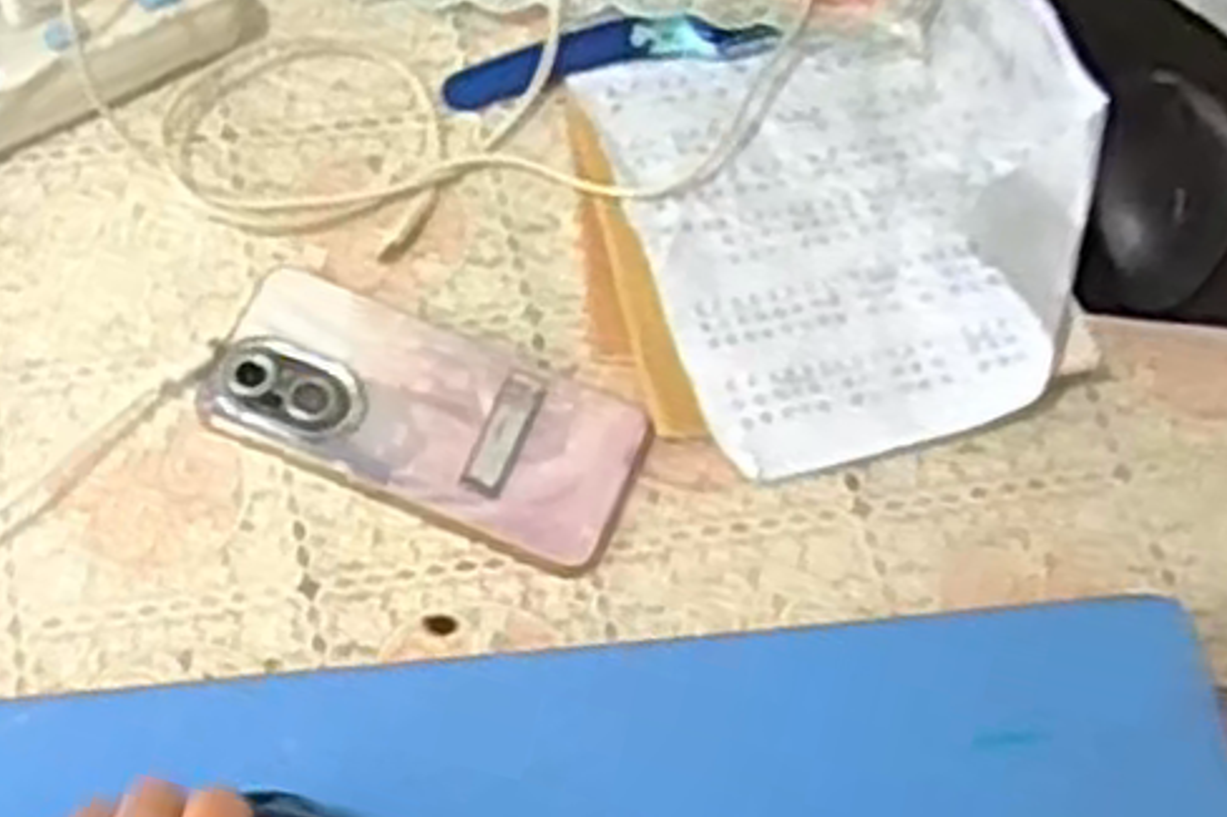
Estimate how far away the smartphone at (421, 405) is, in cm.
65.9
